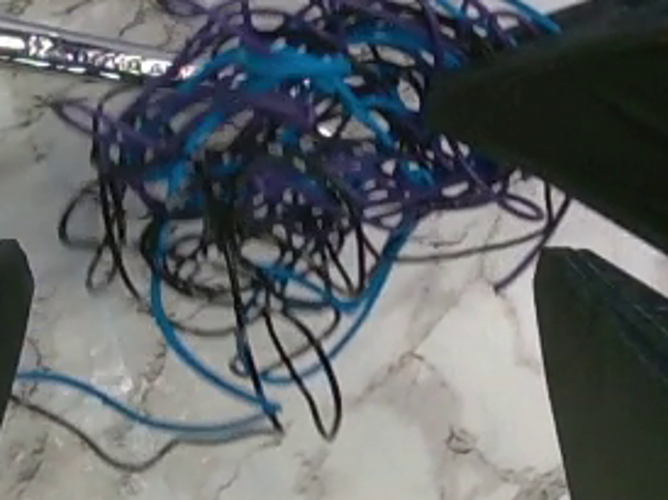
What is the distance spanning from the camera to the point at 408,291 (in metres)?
0.323

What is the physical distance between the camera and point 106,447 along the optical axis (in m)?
0.261

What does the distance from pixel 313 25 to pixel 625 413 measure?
11.7 centimetres

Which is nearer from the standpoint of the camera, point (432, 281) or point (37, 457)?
point (37, 457)

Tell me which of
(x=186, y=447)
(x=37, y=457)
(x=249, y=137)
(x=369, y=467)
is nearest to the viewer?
(x=249, y=137)

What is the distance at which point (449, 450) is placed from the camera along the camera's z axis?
334 mm

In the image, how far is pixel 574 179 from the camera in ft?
0.654

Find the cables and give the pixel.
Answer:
[274,142]

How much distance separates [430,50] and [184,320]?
11.6cm

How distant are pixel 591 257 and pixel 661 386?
4.0cm

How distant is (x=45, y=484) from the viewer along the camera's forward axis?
25.1 cm

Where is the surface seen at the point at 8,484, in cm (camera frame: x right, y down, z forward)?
(-8.2, 5.8, 24.6)

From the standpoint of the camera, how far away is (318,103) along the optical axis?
200 mm

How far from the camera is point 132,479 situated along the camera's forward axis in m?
0.266

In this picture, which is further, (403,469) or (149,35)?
(403,469)

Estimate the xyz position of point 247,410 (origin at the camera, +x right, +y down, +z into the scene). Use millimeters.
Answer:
(-25, 47, 287)

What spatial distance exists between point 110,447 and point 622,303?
0.588 ft

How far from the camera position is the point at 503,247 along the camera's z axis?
0.350 m
